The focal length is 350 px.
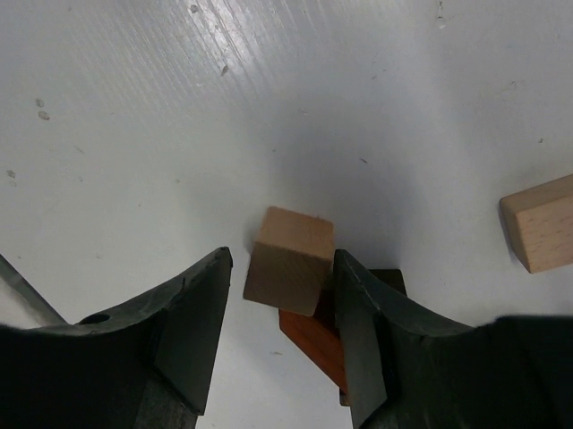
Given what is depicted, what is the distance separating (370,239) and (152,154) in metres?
0.10

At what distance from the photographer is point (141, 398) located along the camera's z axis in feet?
0.22

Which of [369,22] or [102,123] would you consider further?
[102,123]

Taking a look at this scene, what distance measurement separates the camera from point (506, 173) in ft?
0.45

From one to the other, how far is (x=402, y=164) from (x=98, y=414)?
0.405 ft

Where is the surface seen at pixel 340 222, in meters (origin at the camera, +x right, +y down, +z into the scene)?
(0.021, 0.004, 0.155)

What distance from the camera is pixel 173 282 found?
0.10 meters

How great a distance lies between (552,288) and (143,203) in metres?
0.19

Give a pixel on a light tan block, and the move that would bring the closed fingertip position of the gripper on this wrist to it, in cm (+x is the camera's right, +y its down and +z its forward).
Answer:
(288, 259), offset (0.4, -0.1, -1.7)

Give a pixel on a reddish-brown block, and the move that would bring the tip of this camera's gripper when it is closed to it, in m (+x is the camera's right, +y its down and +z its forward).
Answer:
[309,344], offset (0.012, 0.042, 0.010)

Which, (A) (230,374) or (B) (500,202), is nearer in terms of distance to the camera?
(B) (500,202)

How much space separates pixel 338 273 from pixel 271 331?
0.08m

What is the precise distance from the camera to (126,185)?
0.527ft

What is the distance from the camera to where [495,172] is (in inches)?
5.36

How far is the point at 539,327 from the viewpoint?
3.3 centimetres

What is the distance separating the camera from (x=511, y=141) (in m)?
0.13

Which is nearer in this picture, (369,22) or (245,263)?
(369,22)

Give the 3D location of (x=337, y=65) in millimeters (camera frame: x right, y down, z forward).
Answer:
(16, -53, 126)

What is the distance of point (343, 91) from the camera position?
13.0 cm
